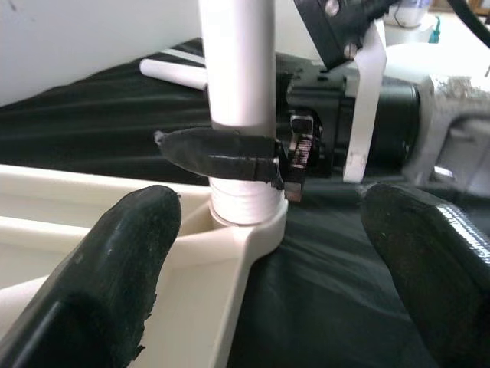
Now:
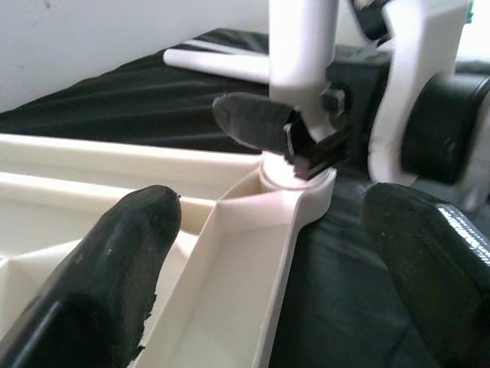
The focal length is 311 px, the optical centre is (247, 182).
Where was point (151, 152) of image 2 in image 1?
[119, 182]
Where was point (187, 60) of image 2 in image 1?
[165, 71]
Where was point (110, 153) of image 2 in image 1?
[73, 180]
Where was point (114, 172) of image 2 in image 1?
[77, 201]
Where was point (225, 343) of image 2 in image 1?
out of view
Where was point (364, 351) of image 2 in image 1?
out of view
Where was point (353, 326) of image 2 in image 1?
out of view
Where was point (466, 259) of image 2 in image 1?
on the gripper
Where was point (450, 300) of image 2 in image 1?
on the gripper
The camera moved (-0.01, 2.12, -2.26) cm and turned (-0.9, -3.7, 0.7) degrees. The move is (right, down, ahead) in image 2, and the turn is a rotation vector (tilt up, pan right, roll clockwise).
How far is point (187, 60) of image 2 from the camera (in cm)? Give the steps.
In image 1: (165, 71)
Lens distortion: small
Without the rotation = (165, 71) rotated by (0.9, 3.7, -0.7) degrees = (184, 68)
Disparity in y = 68 - 60 = 8 px, too small to triangulate
Depth ≈ 47.5 cm
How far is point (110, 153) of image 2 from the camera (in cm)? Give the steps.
In image 1: (73, 180)
Lens distortion: small
Without the rotation = (73, 180) rotated by (0.9, 3.7, -0.7) degrees = (98, 177)
Disparity in y = 177 - 153 = 24 px
Pixels from centre = 177 - 182 = -5 px
Depth = (focal length × move down - pixels from centre × move ahead) / disparity = (311 × 2.12 - (-5) × (-2.26)) / 24 = (659.32 - 11.3) / 24 = 648.02 / 24 = 27.0 cm
